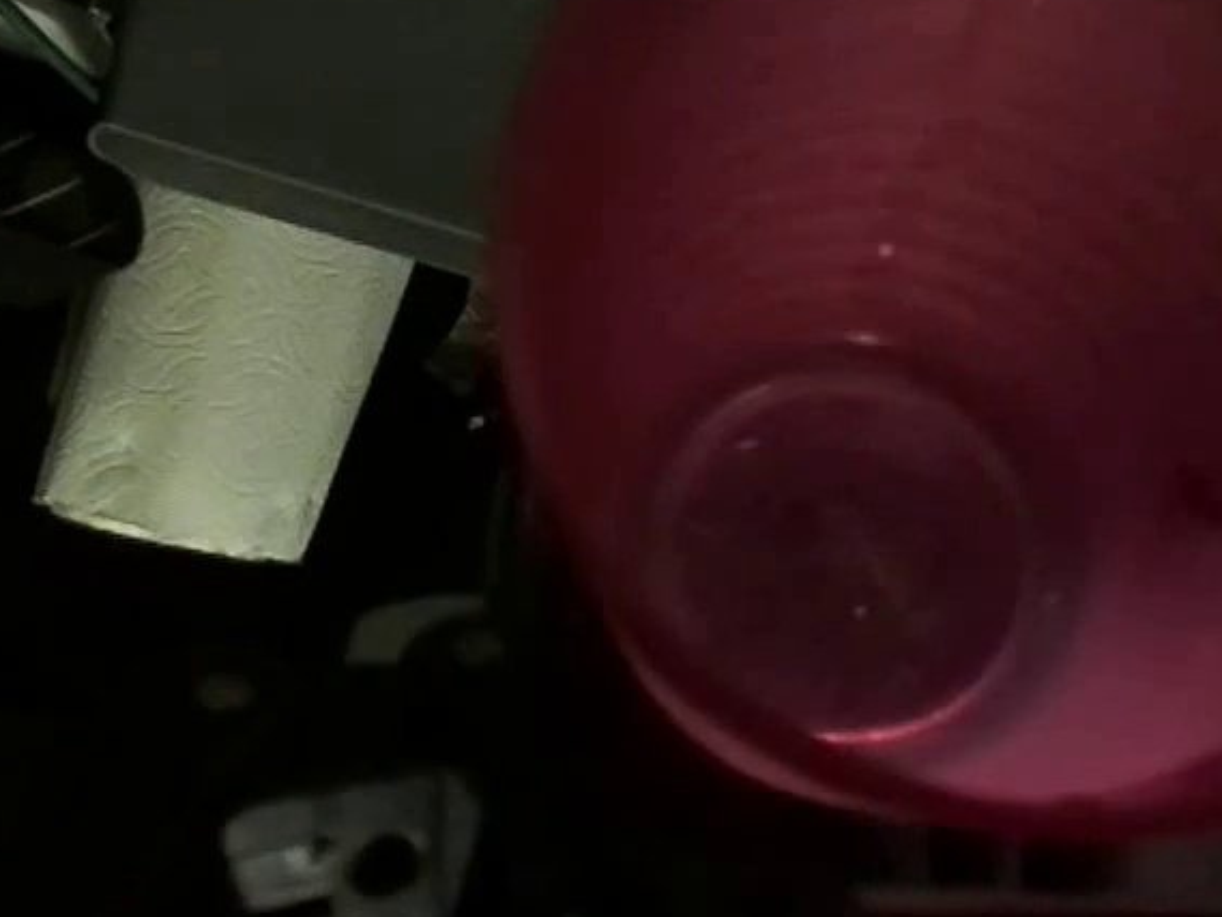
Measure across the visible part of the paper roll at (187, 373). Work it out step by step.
Real size ≈ 12.9 cm
Edges: (77, 340), (350, 423)
Apparent size = √((350 - 77)² + (423 - 340)²) = 285 px
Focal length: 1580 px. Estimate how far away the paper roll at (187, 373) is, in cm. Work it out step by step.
Depth = focal length · real size / apparent size = 1580 · 12.9 / 285 = 71.5 cm
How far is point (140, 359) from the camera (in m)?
0.70
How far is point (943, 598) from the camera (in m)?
0.10
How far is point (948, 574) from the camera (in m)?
0.10
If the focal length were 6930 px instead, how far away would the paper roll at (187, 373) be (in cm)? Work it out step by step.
Depth = focal length · real size / apparent size = 6930 · 12.9 / 285 = 313.7 cm
